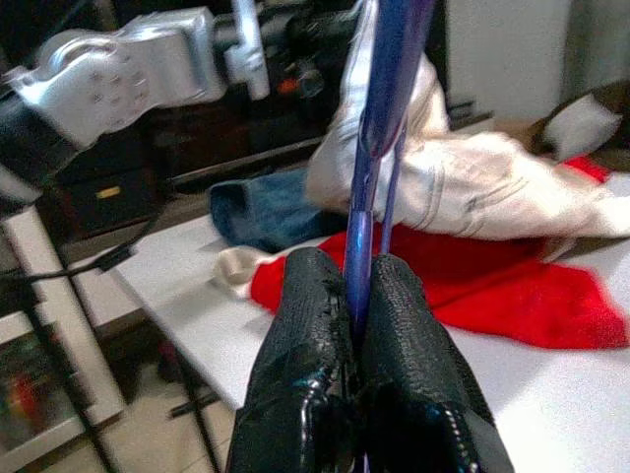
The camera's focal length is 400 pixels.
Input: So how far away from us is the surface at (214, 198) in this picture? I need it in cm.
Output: roughly 65.0 cm
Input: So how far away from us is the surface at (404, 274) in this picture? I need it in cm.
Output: roughly 8.1 cm
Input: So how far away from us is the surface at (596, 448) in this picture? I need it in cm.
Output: roughly 22.5 cm
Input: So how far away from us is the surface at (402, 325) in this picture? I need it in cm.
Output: roughly 6.6 cm
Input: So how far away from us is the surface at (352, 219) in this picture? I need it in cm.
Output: roughly 8.6 cm
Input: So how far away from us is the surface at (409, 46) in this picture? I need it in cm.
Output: roughly 6.7 cm
